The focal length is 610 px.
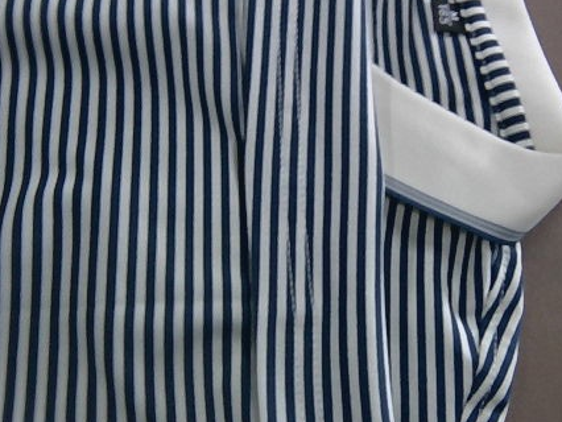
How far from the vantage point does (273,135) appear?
21.4 cm

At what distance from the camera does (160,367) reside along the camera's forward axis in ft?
0.660

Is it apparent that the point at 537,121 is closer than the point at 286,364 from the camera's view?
No

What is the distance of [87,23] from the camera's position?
0.229 metres

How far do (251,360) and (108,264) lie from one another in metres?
0.057

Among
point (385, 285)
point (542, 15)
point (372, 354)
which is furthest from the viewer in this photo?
point (542, 15)

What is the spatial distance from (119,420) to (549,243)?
164 mm

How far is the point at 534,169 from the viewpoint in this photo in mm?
213

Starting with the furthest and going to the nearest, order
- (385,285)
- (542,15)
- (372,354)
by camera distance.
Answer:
(542,15)
(385,285)
(372,354)

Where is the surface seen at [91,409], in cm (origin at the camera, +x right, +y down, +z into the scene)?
(-6.1, 6.4, 19.8)

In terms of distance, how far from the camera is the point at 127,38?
0.748 feet

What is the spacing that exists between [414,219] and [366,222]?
0.026 metres

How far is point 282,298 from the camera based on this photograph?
0.662 ft

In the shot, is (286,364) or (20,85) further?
(20,85)

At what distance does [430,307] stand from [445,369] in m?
0.021

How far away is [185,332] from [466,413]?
98 millimetres

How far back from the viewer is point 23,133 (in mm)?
223

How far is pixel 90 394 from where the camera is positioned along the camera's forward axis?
199 millimetres

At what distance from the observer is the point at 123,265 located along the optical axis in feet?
0.679

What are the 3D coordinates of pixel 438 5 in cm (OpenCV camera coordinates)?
(6.2, -8.0, 23.7)

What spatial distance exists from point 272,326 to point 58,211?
0.270 ft

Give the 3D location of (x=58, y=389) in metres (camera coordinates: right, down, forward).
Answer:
(-0.072, 0.058, 0.200)

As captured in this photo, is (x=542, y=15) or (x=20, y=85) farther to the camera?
(x=542, y=15)
